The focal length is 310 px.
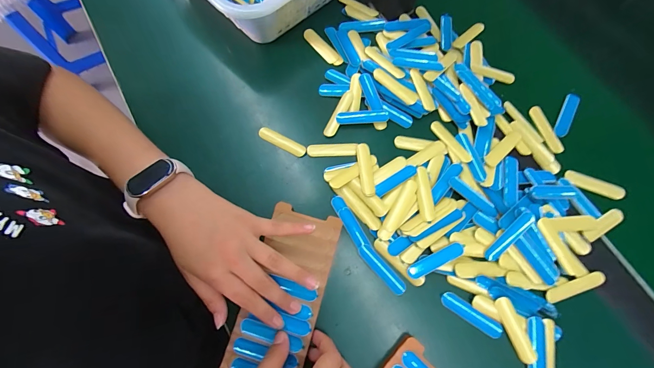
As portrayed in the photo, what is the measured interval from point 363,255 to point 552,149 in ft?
0.836

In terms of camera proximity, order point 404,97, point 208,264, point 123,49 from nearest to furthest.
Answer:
point 208,264 → point 404,97 → point 123,49

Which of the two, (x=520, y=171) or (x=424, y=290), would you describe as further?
(x=520, y=171)

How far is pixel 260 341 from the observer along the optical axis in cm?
29.6

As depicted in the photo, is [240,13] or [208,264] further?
[240,13]

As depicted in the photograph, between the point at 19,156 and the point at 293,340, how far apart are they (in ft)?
0.871

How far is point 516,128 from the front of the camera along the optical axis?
14.54 inches

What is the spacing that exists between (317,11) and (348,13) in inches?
1.71

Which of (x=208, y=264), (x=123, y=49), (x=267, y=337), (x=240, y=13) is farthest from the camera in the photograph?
(x=123, y=49)

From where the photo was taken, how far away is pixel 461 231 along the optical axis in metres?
0.327

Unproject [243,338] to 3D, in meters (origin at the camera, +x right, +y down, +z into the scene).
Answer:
(-0.081, 0.150, 0.298)

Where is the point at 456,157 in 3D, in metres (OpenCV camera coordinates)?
(0.149, -0.030, 0.355)

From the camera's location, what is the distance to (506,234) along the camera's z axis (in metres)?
0.318

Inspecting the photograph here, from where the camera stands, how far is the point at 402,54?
15.59 inches

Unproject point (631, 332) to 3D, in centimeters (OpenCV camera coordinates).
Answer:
(29.3, 14.3, 29.8)

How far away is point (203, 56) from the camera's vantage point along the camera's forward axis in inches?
17.37

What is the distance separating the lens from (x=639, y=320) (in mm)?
301

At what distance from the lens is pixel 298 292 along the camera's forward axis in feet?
0.991

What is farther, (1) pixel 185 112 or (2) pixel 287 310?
(1) pixel 185 112

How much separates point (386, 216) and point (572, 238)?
0.638 ft

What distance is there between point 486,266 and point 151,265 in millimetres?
328

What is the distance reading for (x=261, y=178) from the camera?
357 mm

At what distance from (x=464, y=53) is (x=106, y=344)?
0.489 m
